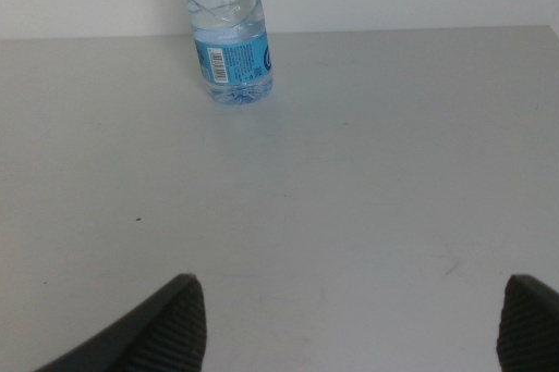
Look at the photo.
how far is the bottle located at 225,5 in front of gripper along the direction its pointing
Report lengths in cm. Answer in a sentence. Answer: Along the gripper's pointing direction, the bottle located at 225,5 lies ahead of the fingertips by 33.7 cm.
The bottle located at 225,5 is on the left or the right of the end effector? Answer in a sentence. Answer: Relative to my fingers, the bottle located at 225,5 is on my left.
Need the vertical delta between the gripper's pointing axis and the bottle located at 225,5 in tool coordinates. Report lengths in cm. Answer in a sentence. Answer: Measured in the wrist cam image, the bottle located at 225,5's vertical distance from the end effector's aim line is 6.1 cm up.
